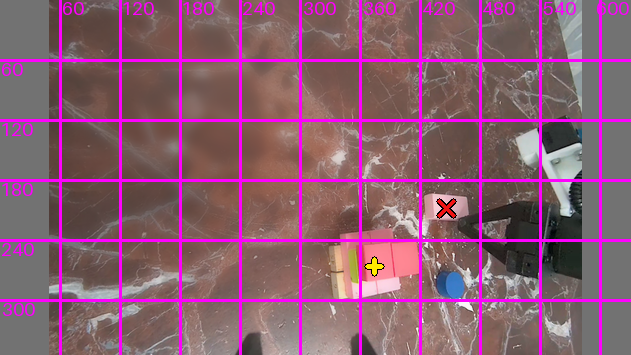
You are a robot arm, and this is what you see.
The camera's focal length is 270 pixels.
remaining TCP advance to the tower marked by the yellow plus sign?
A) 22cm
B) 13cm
B
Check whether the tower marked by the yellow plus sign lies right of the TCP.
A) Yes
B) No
A
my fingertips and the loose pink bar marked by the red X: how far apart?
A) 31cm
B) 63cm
A
